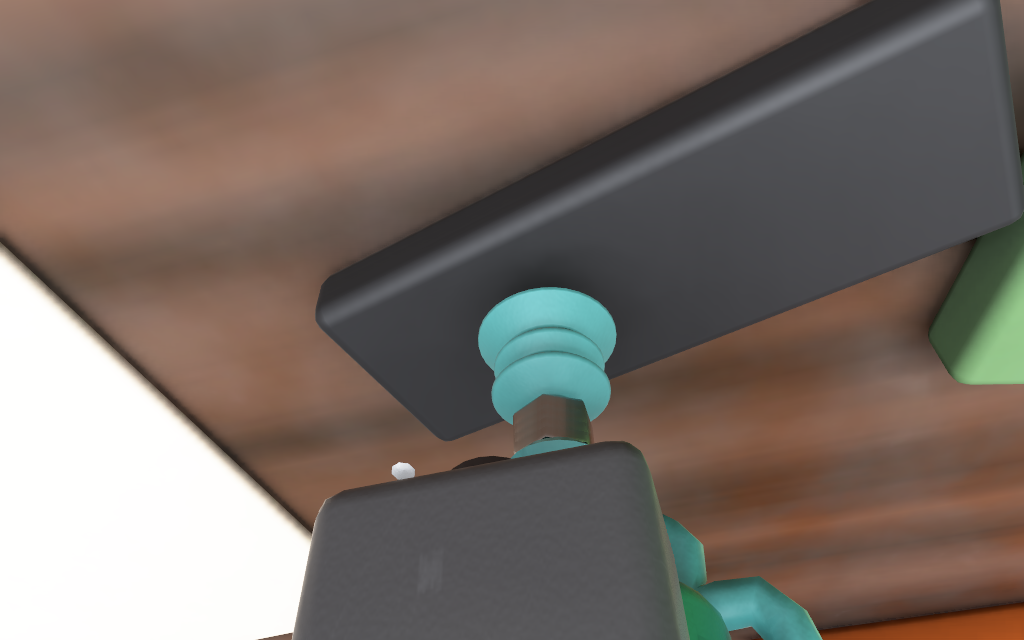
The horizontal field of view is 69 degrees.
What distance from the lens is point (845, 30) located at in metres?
0.118

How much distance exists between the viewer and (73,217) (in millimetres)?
149

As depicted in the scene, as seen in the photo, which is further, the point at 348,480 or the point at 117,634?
the point at 117,634

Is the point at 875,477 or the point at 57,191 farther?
the point at 875,477

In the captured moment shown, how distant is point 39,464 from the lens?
0.194m

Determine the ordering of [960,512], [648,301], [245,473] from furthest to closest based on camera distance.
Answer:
1. [960,512]
2. [245,473]
3. [648,301]

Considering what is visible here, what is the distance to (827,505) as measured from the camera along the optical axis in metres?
0.226

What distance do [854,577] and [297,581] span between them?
0.615 ft

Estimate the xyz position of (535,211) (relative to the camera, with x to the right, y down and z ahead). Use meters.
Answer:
(0.004, -0.019, 0.134)

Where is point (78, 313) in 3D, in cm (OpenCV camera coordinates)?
(-9.7, -0.1, 16.7)

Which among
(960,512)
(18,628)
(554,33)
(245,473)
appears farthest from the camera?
(18,628)

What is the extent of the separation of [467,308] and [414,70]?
0.149 feet

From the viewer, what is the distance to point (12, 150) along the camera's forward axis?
139 millimetres

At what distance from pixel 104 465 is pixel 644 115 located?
0.162 meters

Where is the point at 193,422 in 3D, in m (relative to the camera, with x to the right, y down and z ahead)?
(-0.082, 0.027, 0.193)

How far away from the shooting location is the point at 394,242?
0.155 meters

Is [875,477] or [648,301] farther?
[875,477]

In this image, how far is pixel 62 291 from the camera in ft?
0.532

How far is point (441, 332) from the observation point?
0.152m

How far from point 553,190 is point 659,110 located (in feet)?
0.076

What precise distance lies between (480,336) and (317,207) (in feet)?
0.145

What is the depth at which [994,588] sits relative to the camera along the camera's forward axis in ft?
0.869

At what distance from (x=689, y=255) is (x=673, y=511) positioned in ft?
0.370
